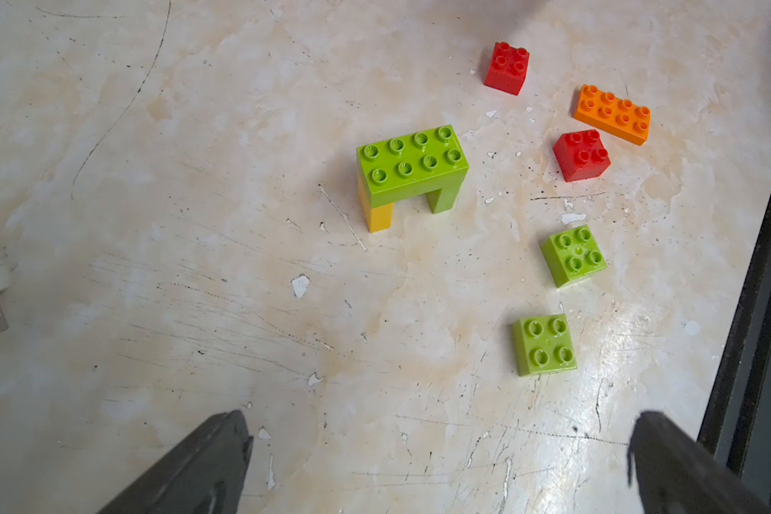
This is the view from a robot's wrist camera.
Query: I need the green brick at [544, 348] at the yellow leg at [379, 216]. Do I move it left or right in the picture?
Result: Left.
Query: is the green brick at [544, 348] too wide for a gripper opening of 2.2 centimeters?
Result: Yes.
Query: On screen, must the yellow leg at [379, 216] move down or up to reach the green brick at [544, 348]?
Result: Down.
